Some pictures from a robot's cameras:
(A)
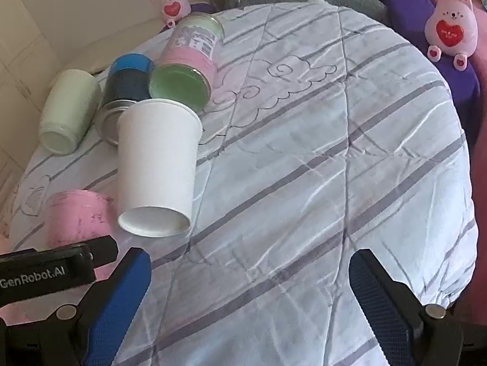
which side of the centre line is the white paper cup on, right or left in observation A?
Left.
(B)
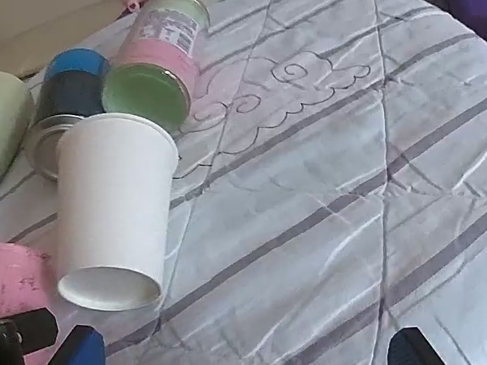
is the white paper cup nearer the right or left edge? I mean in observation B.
Left.
